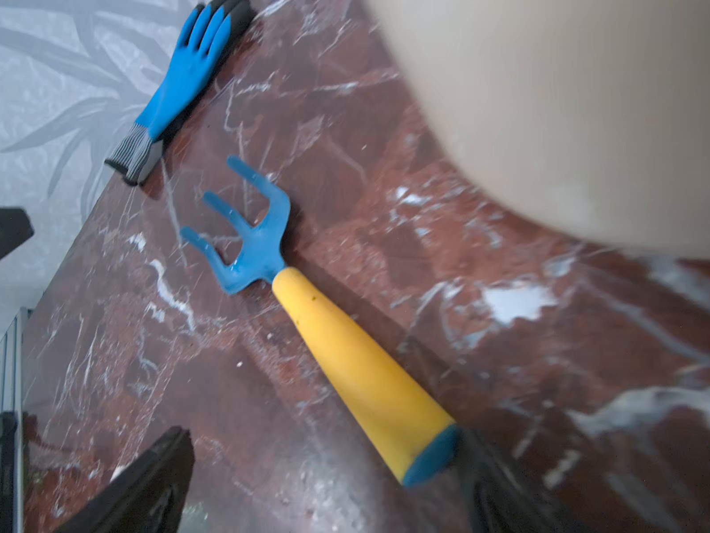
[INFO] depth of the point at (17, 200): 405 mm
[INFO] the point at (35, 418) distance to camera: 282 mm
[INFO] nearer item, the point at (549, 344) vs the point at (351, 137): The point at (549, 344)
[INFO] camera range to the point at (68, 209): 450 mm
